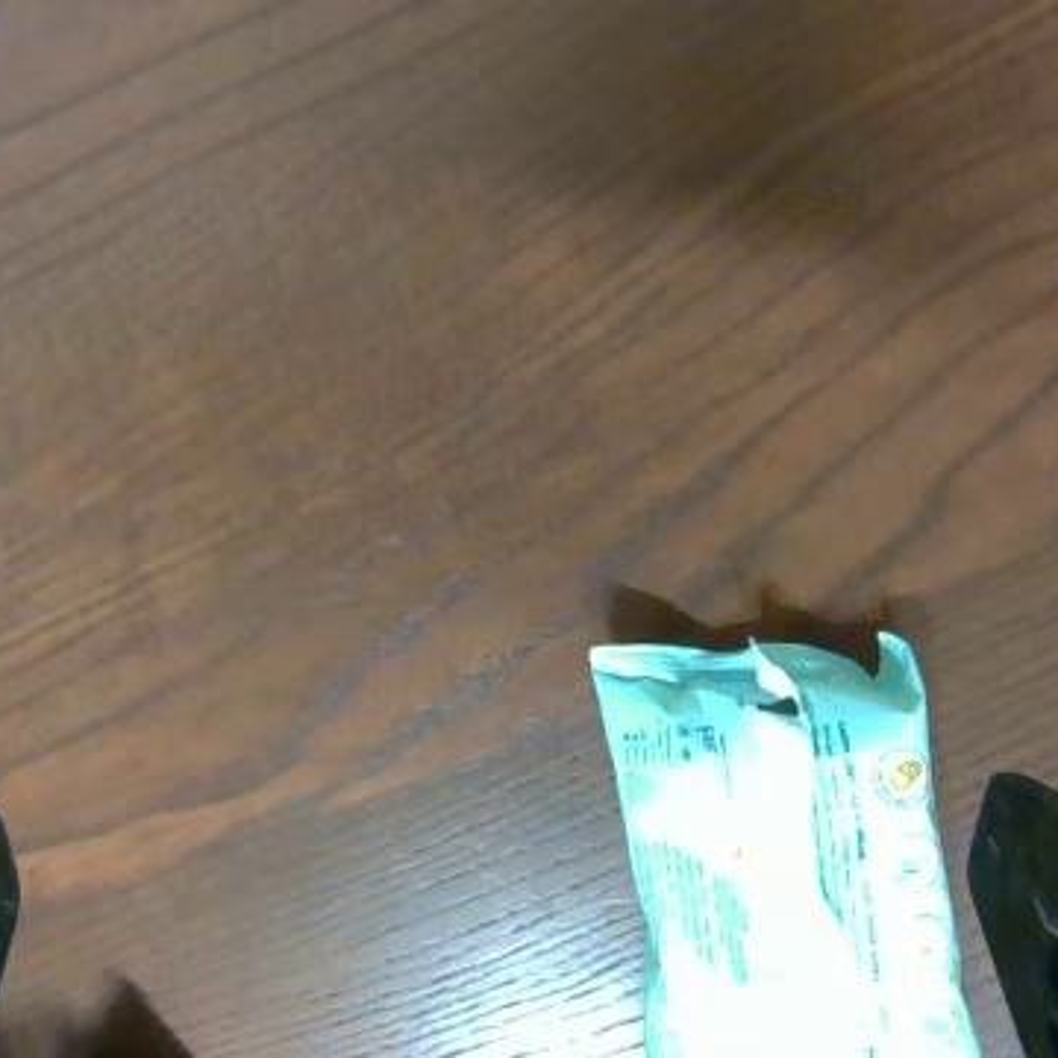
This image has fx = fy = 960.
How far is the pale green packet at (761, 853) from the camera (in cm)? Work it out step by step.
True size ≈ 6.8 cm
Edge pixels: (637, 872), (937, 828)
Size in the image = sqrt((937 - 637)^2 + (872 - 828)^2) = 303 px
Depth = focal length * true size / size in the image = 960 * 6.8 / 303 = 21.5 cm
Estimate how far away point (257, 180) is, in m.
0.286
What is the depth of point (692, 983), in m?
0.227
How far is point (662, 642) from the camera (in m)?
0.251
